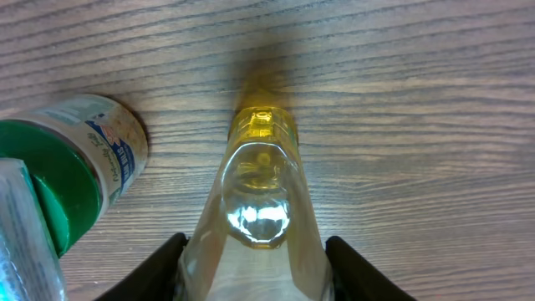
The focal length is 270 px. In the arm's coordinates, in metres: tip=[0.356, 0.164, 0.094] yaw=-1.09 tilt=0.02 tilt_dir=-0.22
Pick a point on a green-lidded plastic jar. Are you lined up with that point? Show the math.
Green-lidded plastic jar: at (77, 139)
Spot straight below the gripper: (263, 142)
Gap right in the picture ≈ -0.088 m
Gap up in the picture ≈ 0.023 m
Picture right, in the arm's axes = (cos(yaw), sin(yaw)) = (cos(-1.09), sin(-1.09)) = (0.462, -0.887)
Picture up, in the arm's axes = (-sin(yaw), cos(yaw)) = (0.887, 0.462)
Move = gap right × picture right + gap up × picture up = -0.088 × (0.462, -0.887) + 0.023 × (0.887, 0.462) = (-0.020, 0.089) m
Goal = tip + move = (0.356, 0.164) + (-0.020, 0.089) = (0.336, 0.253) m
Distance to move = √((-0.020)² + 0.089²) = 0.091 m
Lined up (within 0.02 m)? 0.091 ≥ 0.02, so no
